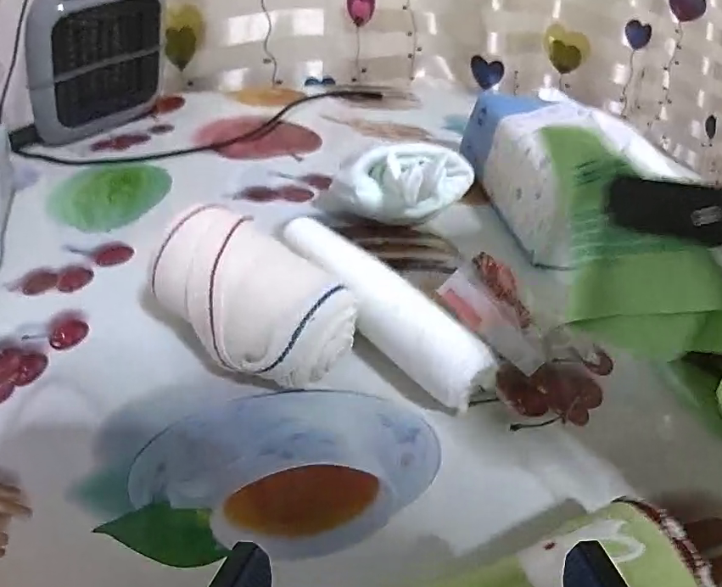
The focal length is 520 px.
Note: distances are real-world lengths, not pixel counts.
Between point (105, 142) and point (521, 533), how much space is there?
1.292 feet

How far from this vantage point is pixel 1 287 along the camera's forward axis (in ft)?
0.743

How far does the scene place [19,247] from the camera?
0.255 m

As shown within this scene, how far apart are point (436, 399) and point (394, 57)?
20.57 inches

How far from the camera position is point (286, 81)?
54.5 cm

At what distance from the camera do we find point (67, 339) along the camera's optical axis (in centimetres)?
20.3

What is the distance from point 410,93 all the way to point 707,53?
57.8 centimetres

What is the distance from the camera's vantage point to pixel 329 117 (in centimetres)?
43.1

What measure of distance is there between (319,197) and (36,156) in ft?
0.794

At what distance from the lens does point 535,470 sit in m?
0.177

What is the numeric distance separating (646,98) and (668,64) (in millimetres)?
78

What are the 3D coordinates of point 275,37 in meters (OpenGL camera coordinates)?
(-0.095, 0.277, -0.509)

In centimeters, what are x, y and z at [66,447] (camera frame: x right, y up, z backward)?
(-10.9, -4.9, -16.3)

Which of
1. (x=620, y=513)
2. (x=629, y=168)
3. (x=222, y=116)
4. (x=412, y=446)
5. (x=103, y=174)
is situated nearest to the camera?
(x=620, y=513)

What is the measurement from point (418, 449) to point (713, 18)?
2.891 feet

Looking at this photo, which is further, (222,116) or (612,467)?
(222,116)

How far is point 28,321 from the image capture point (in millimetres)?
210

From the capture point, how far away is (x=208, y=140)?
376mm

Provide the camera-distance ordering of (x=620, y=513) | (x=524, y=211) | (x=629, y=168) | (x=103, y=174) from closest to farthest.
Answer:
(x=620, y=513) → (x=629, y=168) → (x=524, y=211) → (x=103, y=174)

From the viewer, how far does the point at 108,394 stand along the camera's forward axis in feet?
0.601

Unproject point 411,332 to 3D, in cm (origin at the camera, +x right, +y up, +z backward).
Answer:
(1.8, -1.4, -18.5)

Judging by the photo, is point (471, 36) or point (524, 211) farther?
point (471, 36)

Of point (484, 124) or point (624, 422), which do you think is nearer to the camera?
point (624, 422)
